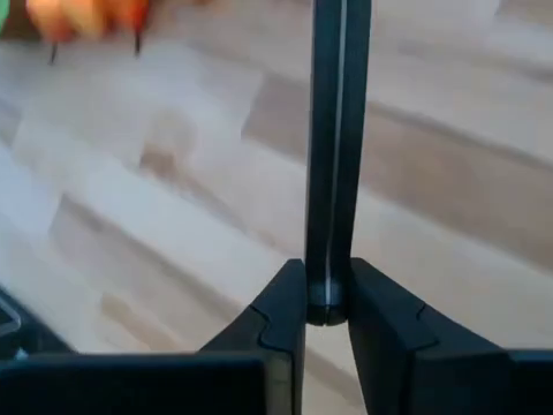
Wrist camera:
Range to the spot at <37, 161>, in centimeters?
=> approx. 29.5 cm
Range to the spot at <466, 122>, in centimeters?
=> approx. 17.2 cm
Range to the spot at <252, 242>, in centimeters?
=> approx. 21.6 cm
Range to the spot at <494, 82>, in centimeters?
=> approx. 16.8 cm
